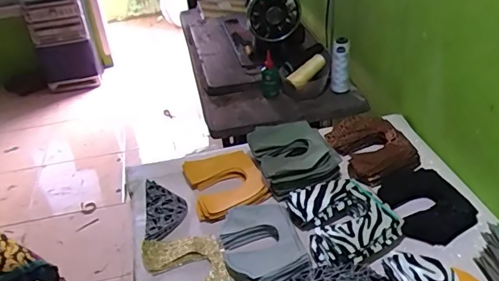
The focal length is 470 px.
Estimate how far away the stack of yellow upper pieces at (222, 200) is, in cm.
89.8
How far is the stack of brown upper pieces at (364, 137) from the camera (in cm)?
94.6
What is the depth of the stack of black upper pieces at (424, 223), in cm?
81.8
